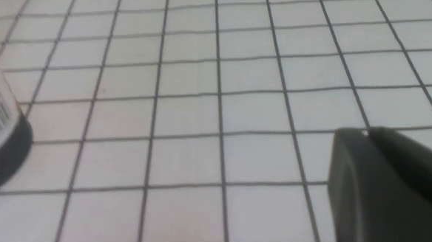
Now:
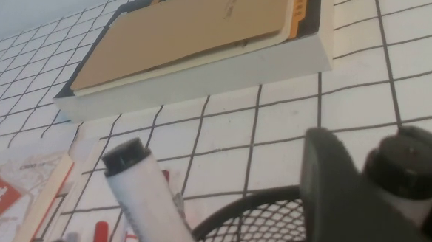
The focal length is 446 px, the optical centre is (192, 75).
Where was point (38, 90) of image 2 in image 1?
out of view
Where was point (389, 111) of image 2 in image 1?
[65, 7]
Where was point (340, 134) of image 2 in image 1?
[30, 17]
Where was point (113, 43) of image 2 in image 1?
out of view
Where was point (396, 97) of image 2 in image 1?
[73, 1]
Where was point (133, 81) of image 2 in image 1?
out of view
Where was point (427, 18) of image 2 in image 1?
out of view
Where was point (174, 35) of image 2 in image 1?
out of view
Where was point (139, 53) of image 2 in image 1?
out of view
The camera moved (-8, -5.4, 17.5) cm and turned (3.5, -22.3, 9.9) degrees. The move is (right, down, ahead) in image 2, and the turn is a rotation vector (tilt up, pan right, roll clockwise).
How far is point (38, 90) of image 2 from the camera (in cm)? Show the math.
In image 1: out of view, so can't triangulate
Depth ≈ 57.1 cm
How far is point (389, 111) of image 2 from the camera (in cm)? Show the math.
In image 1: (65, 7)
Lens distortion: small
Without the rotation = (65, 7) rotated by (-3.5, 22.3, -9.9) degrees = (234, 44)
Disparity in x = 234 - 389 = -155 px
Pixels from centre = 234 - 192 = 42 px
Depth = (focal length · move right - pixels from centre · move ahead) / disparity = (446 · (-8) - 42 · 17.5) / (-155) = (-3568 - 735) / (-155) = -4303 / (-155) = 27.8 cm
